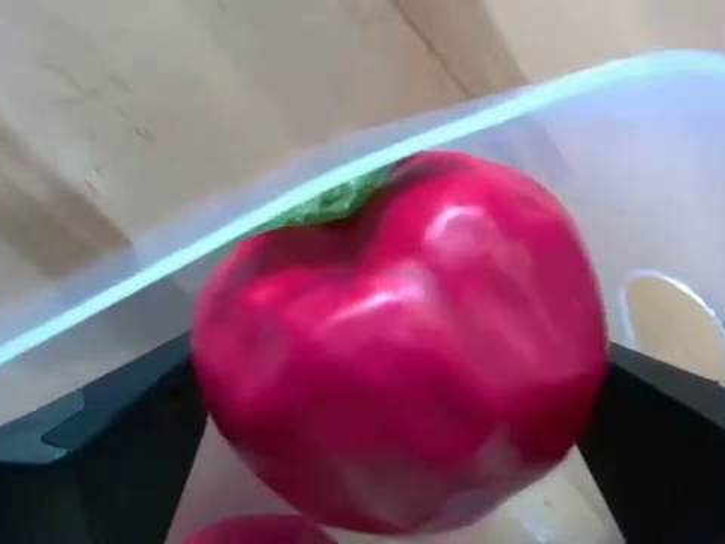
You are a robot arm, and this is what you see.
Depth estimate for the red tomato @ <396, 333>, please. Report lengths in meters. 0.069 meters
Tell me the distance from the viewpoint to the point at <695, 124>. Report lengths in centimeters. 15.4 centimeters
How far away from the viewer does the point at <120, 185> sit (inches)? 4.3 inches
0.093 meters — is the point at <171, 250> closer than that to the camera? No
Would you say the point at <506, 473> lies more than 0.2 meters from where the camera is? No
